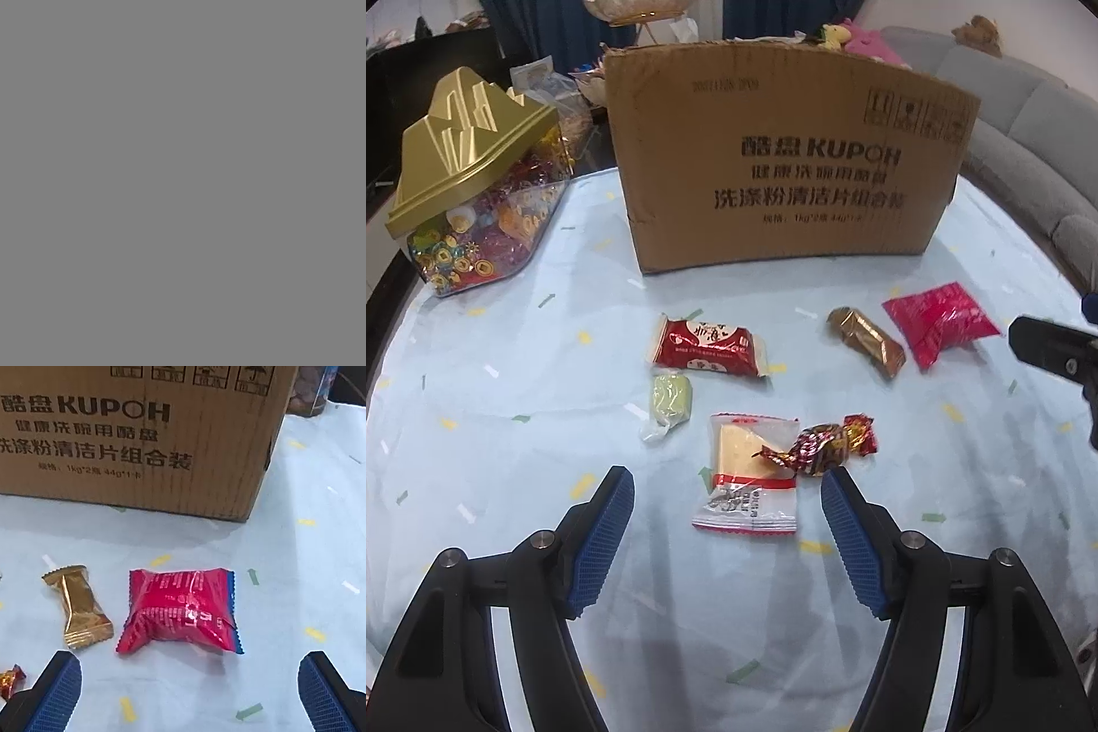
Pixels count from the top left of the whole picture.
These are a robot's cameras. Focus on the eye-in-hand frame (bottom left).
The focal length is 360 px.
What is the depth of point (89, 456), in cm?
21.7
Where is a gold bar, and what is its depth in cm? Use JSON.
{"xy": [77, 607], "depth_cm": 19.8}
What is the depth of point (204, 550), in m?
0.246
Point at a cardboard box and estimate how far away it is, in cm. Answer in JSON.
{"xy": [114, 412], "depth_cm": 18.8}
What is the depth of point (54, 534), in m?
0.241
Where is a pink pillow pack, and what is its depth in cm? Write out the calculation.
Position in the image: (178, 611)
Endpoints: (129, 612), (234, 611)
Size in pixels = √((234 − 129)² + (612 − 611)²) = 105 px
Physical size ≈ 5.8 cm
Distance = focal length × physical size ÷ size in pixels = 360 × 5.8 ÷ 105 = 19.9 cm
